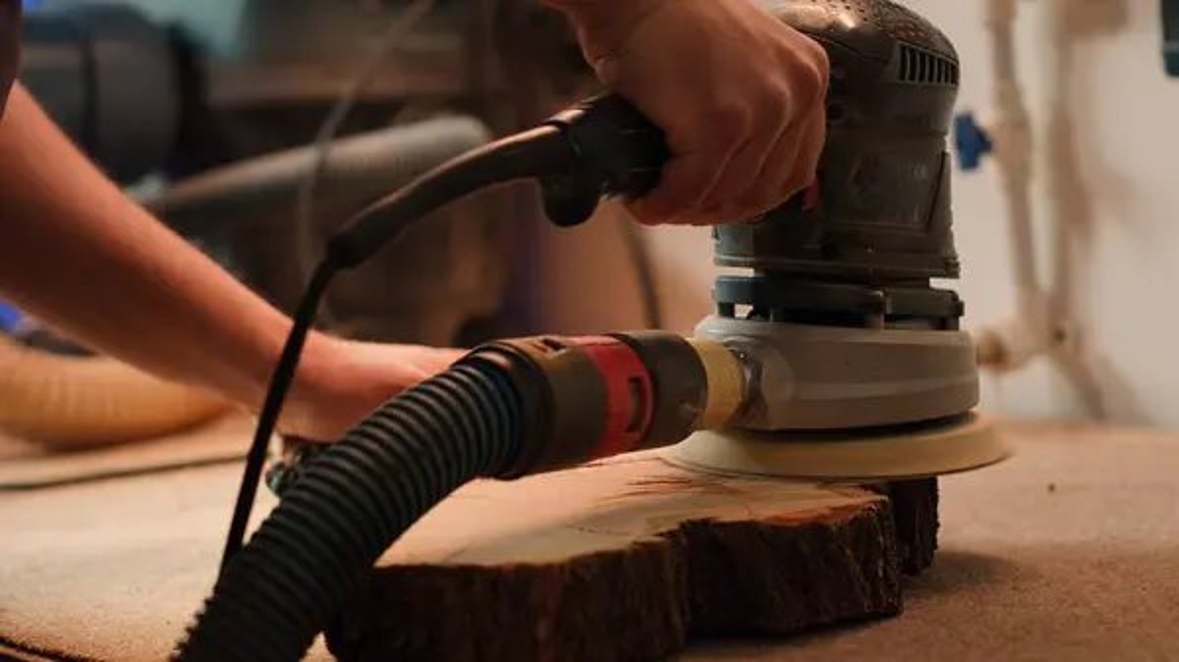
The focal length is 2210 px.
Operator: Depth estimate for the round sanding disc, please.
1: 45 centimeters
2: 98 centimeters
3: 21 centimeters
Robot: 2
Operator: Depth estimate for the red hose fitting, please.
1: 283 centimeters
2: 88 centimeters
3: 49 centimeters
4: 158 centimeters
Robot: 2
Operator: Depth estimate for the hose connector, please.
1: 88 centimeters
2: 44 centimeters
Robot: 1
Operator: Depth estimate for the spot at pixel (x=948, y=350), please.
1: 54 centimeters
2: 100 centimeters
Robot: 2
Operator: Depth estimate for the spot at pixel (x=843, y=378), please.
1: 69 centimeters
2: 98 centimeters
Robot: 2
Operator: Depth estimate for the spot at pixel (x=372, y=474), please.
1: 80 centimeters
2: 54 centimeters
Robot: 1
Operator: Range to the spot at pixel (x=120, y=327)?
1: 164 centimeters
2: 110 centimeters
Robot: 2
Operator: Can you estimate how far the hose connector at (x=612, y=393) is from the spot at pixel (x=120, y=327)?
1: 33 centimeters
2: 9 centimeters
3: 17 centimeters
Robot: 1
